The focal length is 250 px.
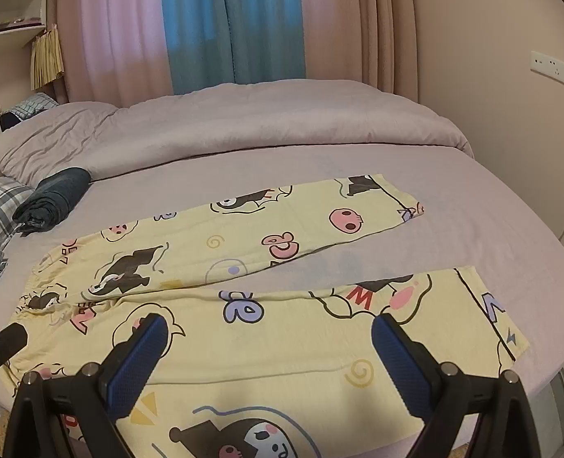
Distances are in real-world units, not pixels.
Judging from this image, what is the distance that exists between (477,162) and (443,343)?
2.034 feet

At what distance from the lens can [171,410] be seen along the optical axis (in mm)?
165

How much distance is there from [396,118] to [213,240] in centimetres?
60.4

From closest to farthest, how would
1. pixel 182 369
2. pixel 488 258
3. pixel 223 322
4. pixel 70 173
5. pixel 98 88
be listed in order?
pixel 182 369, pixel 223 322, pixel 488 258, pixel 70 173, pixel 98 88

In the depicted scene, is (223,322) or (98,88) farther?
(98,88)

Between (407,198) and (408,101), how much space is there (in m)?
0.671

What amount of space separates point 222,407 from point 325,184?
394mm

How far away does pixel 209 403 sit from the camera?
0.570ft

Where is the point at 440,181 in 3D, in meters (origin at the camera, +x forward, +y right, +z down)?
(0.460, 0.341, -0.107)

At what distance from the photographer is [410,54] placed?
1.061m

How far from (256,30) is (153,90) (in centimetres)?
65.3

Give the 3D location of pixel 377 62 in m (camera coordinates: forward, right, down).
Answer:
(1.114, 0.536, -0.936)

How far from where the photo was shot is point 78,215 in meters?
0.466

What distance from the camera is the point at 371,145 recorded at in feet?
2.022

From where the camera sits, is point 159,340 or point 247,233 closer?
point 159,340

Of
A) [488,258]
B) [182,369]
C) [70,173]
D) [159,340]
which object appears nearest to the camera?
[159,340]

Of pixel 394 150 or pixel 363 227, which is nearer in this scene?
pixel 363 227

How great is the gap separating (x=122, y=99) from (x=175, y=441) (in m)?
1.585

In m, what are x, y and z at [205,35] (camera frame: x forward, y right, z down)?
(1.002, -0.386, -1.037)

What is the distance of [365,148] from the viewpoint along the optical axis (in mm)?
601

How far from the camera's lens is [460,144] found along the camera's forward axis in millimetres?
627

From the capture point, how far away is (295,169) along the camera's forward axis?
1.708ft

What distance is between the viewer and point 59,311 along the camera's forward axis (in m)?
0.232
